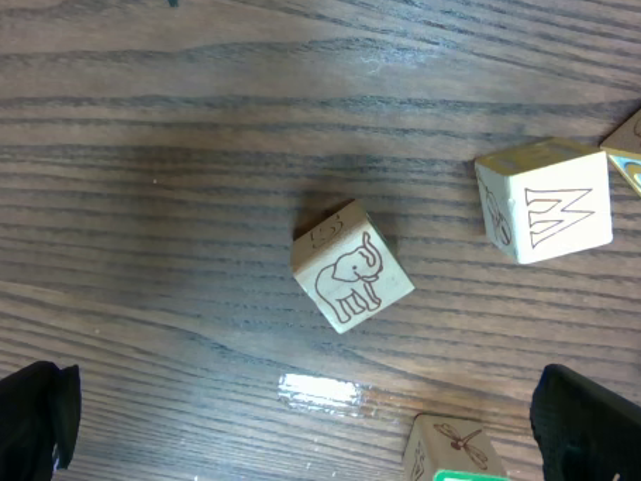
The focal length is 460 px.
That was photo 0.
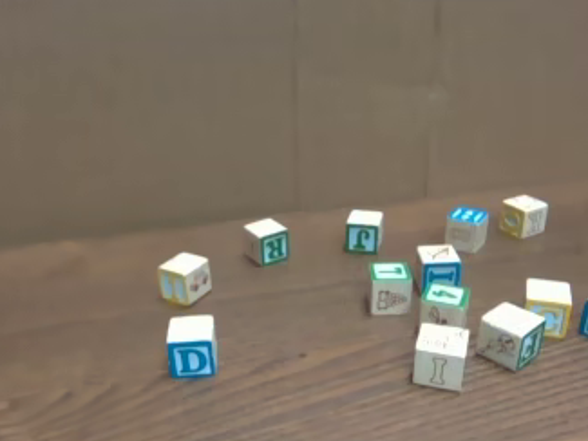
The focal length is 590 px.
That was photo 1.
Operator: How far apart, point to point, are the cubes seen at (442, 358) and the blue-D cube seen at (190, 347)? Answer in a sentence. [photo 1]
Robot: That's roughly 16.1 cm.
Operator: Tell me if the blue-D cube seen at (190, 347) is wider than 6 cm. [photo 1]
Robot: nope
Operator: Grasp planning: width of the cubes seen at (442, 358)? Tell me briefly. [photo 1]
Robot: About 3.0 cm, judging by the image.
